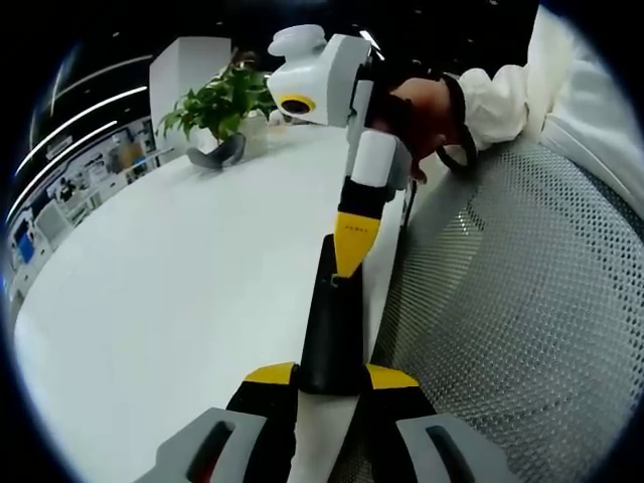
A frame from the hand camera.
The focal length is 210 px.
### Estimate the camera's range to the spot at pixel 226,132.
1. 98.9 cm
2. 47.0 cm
2

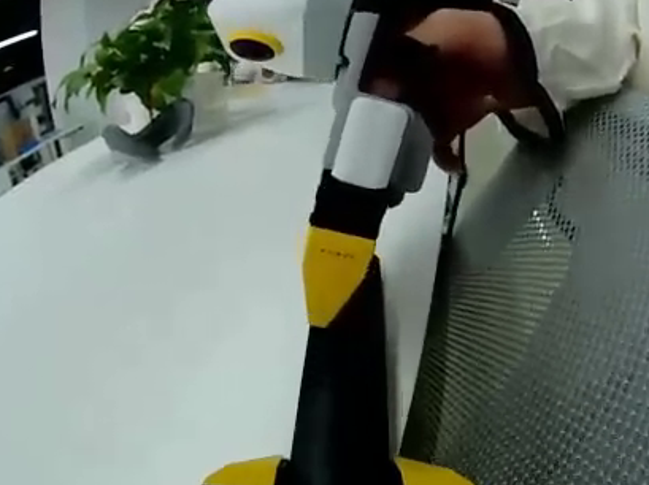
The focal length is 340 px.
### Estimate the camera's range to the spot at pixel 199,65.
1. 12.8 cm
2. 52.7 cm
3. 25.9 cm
2

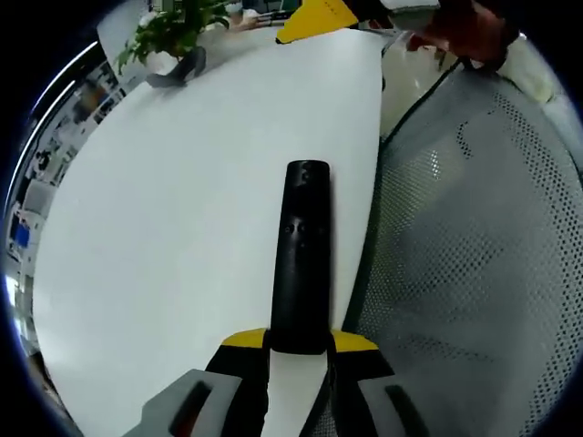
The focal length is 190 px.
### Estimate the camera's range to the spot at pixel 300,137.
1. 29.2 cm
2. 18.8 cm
2

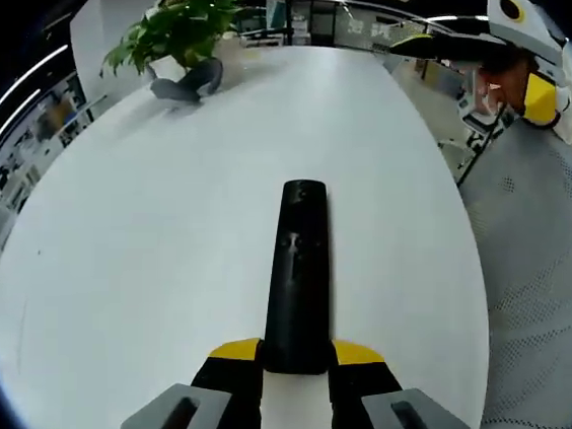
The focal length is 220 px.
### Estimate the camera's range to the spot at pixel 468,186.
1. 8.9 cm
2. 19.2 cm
2

